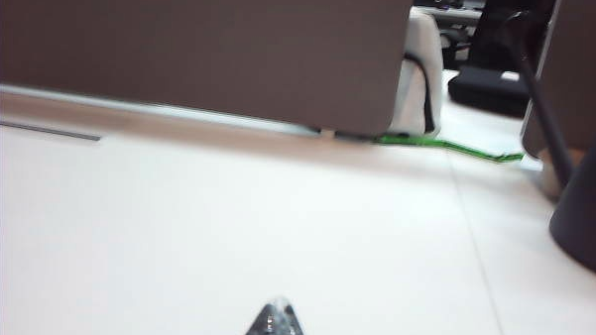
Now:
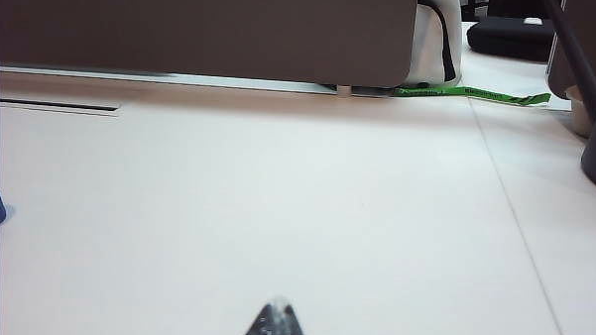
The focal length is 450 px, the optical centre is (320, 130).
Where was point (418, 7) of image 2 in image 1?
[404, 62]
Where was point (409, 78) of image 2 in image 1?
[391, 128]
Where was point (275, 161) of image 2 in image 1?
[257, 205]
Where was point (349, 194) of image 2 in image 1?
[328, 246]
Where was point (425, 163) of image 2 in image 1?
[403, 217]
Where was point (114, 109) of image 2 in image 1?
[97, 138]
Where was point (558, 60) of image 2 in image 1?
[532, 124]
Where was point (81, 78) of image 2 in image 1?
[66, 102]
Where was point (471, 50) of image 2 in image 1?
[451, 100]
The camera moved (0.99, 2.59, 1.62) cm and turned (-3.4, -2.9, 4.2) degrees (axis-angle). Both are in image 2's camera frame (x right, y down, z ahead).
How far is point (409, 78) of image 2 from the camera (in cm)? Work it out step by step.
Same point in image 1: (391, 128)
Lens distortion: small
With the camera's turn undone = (391, 128) rotated by (3.4, 2.9, -4.2) degrees = (413, 95)
Disparity in y = 95 - 78 = 17 px
Pixels from centre = 95 - 130 = -35 px
Depth = (focal length × move down - pixels from centre × move ahead) / disparity = (450 × 2.59 - (-35) × 1.62) / 17 = (1165.5 - (-56.7)) / 17 = 1222.2 / 17 = 71.9 cm
